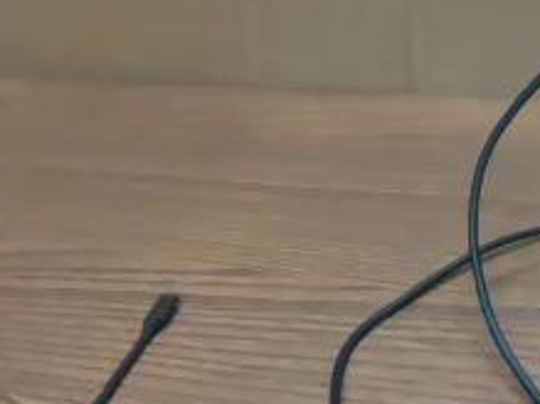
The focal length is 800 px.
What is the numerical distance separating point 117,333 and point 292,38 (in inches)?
13.08

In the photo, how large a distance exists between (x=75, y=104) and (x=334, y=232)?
0.333 m

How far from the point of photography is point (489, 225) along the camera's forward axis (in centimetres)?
46.5

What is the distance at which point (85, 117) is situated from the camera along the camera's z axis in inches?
26.96

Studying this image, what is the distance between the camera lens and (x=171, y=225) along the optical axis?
1.668 ft

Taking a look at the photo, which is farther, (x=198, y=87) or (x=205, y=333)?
(x=198, y=87)

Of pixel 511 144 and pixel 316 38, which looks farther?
pixel 316 38

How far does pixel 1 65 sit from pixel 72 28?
0.116 metres

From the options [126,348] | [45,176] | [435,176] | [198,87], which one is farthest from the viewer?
[198,87]

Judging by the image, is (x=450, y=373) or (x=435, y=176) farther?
(x=435, y=176)

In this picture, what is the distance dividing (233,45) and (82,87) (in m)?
0.158

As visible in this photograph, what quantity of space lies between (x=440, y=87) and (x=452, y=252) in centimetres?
22.5

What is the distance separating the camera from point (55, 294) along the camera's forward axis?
459 mm

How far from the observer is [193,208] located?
524 millimetres

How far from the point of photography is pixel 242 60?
69.3 cm

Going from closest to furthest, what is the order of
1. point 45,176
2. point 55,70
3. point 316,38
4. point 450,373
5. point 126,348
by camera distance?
point 450,373 < point 126,348 < point 45,176 < point 316,38 < point 55,70

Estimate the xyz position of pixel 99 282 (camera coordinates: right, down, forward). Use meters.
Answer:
(-0.097, 0.045, 0.463)

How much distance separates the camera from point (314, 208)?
0.505 meters

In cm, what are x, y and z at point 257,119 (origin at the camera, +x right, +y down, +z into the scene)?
(-1.0, -6.7, 63.5)

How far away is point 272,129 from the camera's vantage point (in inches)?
24.32

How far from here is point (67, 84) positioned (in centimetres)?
76.0

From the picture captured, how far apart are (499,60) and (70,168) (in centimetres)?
33.5

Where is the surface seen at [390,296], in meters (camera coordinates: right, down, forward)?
(0.062, 0.048, 0.419)
